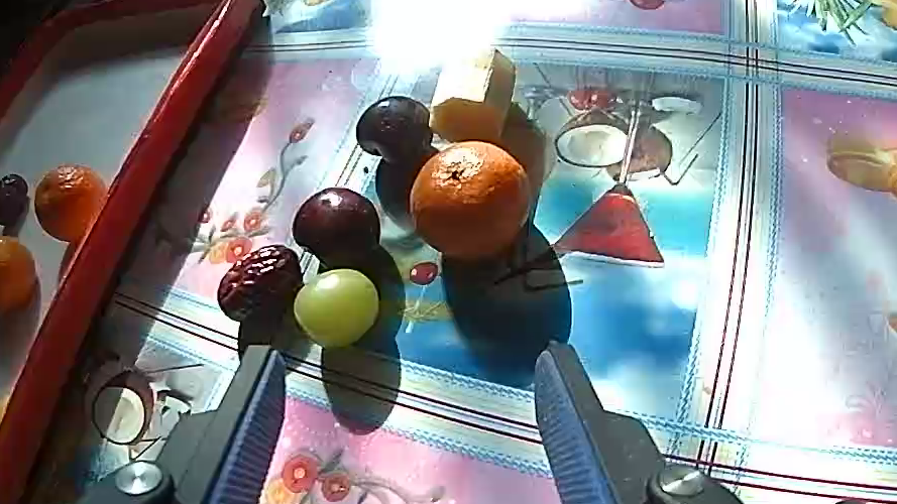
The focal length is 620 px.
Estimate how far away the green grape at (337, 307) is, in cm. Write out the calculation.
Real size ~ 2.5 cm
Edges: (304, 332), (371, 283)
Apparent size = sqrt((371 - 304)**2 + (332 - 283)**2) = 83 px
Distance = focal length * real size / apparent size = 620 * 2.5 / 83 = 18.7 cm
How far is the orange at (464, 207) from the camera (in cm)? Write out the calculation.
Real size ~ 3.5 cm
Edges: (437, 249), (503, 149)
Apparent size = sqrt((503 - 437)**2 + (249 - 149)**2) = 120 px
Distance = focal length * real size / apparent size = 620 * 3.5 / 120 = 18.1 cm
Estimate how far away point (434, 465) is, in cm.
16.4
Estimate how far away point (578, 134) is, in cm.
21.2
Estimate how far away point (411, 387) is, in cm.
18.0
